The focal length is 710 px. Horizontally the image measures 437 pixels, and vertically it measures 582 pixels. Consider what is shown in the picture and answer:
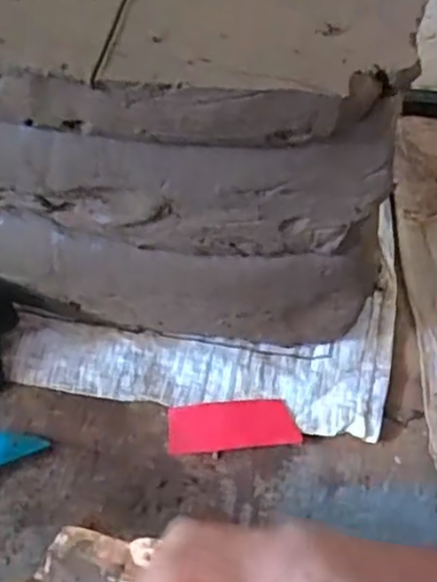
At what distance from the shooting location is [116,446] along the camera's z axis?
1.938 ft

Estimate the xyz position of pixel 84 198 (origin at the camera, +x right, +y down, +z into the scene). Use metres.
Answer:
(-0.099, -0.069, 0.534)

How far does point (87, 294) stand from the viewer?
0.62m

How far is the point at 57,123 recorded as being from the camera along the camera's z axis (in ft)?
1.54

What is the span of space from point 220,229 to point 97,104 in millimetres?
131

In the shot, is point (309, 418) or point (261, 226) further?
point (309, 418)

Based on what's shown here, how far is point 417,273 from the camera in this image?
0.71 meters

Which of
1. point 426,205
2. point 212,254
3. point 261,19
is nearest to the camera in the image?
point 261,19

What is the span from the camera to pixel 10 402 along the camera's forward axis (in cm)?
61.6

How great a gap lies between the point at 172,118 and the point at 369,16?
0.16 m

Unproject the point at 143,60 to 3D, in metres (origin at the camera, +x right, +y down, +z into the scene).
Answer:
(-0.045, -0.140, 0.431)

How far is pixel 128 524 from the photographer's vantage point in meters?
0.55

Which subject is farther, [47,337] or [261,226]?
[47,337]

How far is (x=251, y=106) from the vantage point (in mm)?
427

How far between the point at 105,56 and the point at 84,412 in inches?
12.44

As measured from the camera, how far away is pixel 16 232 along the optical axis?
1.914ft

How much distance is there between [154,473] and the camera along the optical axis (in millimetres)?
574

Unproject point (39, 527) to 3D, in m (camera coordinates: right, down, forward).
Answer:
(-0.136, 0.181, 0.549)

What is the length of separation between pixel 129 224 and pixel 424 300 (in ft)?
1.04

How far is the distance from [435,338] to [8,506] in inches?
15.79

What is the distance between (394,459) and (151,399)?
0.700 feet

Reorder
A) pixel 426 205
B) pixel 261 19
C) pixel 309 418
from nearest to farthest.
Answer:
1. pixel 261 19
2. pixel 309 418
3. pixel 426 205
